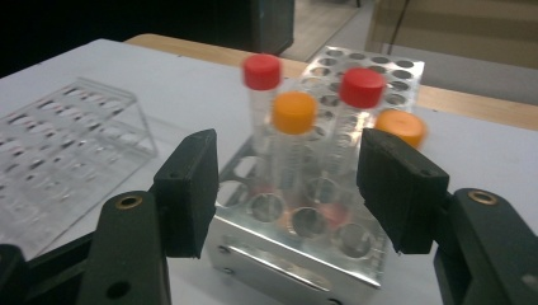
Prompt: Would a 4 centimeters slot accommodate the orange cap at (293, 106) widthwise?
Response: yes

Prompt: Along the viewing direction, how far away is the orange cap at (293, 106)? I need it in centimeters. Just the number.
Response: 12.5

